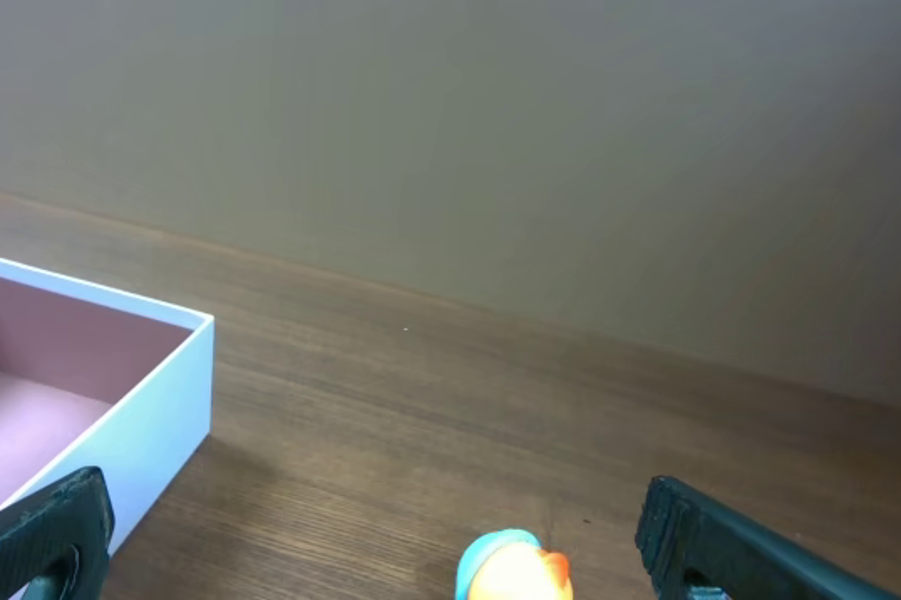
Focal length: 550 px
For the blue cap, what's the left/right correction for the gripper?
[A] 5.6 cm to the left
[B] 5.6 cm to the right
B
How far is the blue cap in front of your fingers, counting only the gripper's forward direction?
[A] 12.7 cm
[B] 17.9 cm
A
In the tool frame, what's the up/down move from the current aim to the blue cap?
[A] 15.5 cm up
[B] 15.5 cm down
B
